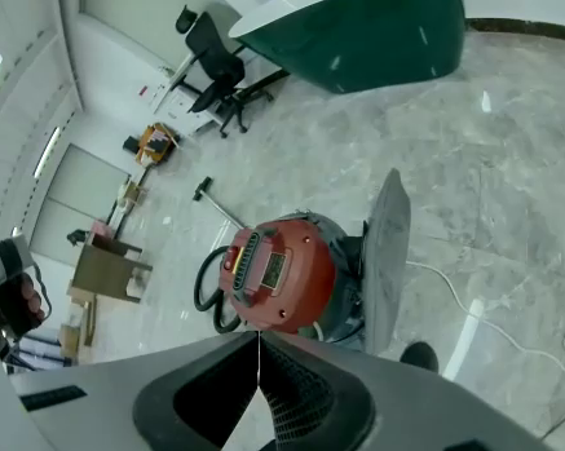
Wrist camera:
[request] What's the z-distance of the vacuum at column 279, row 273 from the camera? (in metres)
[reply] Around 0.311 m
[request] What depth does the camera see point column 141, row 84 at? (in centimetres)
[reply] Around 227.3 cm
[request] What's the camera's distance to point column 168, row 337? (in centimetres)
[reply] Around 114.3 cm
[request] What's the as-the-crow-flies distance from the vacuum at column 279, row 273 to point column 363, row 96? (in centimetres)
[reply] Around 115.6 cm
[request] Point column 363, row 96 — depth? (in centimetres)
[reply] Around 98.8 cm
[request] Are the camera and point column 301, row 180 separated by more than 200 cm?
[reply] No
